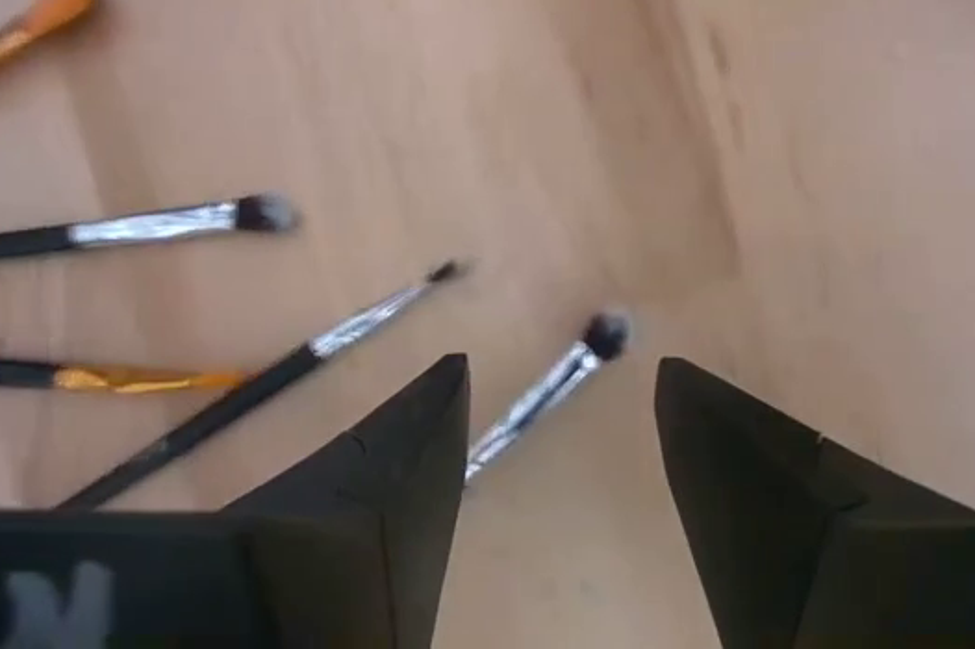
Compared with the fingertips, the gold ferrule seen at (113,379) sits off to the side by four inches to the left.
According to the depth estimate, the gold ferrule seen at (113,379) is six inches from the camera.
